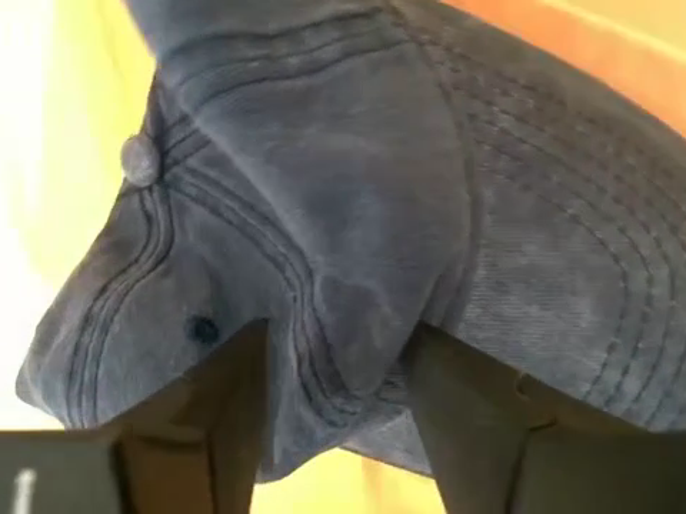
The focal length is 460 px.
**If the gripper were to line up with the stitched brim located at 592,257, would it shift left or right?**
right

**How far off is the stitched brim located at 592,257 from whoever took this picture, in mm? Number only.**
106

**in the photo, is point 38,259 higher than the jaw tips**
yes

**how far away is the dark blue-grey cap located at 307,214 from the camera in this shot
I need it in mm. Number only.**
104

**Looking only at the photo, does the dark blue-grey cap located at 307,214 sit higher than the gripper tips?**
yes

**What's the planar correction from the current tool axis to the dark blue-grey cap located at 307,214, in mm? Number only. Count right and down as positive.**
[-8, -30]

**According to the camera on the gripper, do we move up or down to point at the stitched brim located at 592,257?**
up

